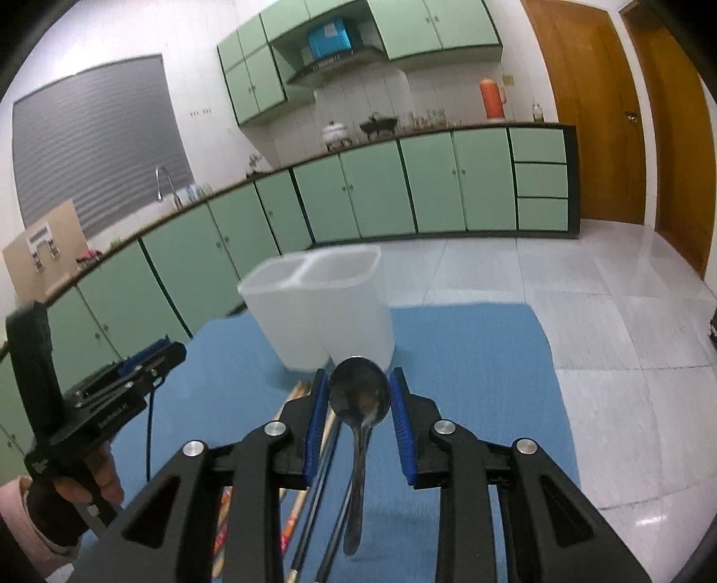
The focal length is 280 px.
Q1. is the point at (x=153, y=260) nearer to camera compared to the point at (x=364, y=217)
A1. Yes.

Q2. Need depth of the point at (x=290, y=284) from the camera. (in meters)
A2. 0.251

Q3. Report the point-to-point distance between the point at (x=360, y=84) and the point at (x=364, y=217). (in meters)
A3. 1.270

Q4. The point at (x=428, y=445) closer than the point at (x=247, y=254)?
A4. Yes.

